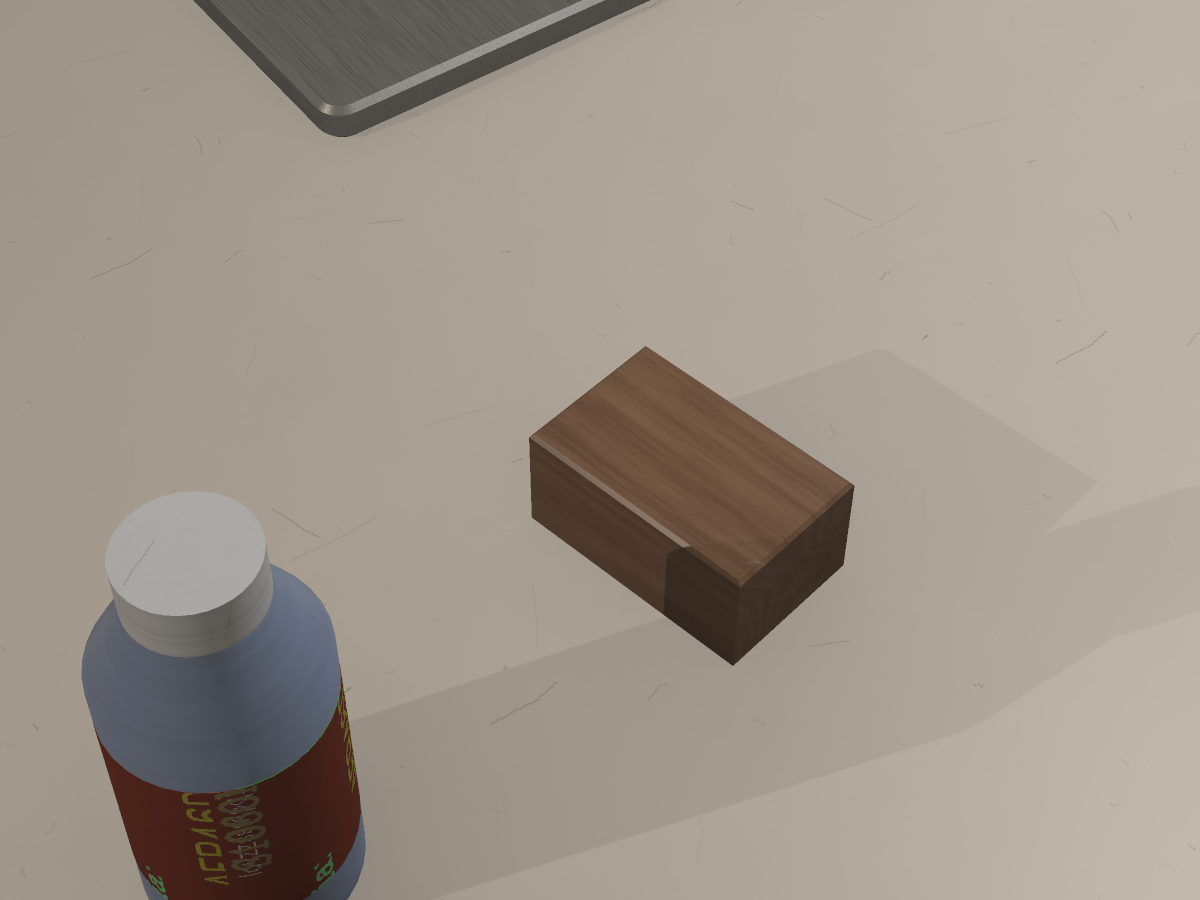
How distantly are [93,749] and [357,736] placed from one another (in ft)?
0.202

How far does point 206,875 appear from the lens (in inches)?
17.79

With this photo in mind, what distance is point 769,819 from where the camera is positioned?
499 millimetres

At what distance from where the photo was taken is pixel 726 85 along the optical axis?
2.198 ft

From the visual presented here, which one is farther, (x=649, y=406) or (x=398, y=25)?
(x=398, y=25)

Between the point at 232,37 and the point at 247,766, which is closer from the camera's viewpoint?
the point at 247,766

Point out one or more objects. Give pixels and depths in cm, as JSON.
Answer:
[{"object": "bottle", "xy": [222, 711], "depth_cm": 41.7}]

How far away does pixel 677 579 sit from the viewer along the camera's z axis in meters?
0.521

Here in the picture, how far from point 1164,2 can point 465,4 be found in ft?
0.732

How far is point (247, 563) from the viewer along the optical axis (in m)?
0.409

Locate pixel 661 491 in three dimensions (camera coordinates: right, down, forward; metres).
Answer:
(0.015, 0.010, 0.520)

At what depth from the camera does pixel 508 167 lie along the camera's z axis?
2.117 feet

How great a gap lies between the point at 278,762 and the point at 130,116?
0.293m

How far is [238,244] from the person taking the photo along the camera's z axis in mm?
623

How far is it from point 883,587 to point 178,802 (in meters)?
0.193

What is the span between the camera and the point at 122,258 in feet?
2.032

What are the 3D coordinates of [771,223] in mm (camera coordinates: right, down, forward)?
(49, -65, 629)

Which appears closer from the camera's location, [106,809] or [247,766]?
[247,766]
